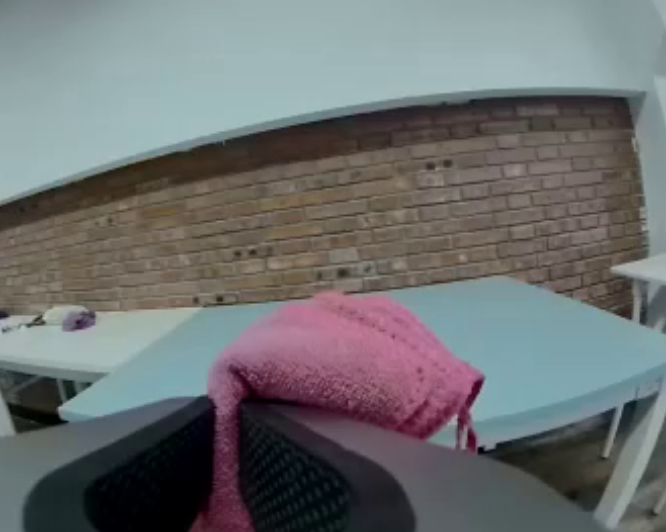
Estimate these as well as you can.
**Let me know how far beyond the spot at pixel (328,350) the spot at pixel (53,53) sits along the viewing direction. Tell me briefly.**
By about 73.9 centimetres.

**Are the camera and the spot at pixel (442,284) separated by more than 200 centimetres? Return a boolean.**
False

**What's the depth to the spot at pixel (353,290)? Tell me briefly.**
Around 113.4 centimetres.

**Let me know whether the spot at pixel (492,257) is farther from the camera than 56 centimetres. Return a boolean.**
True

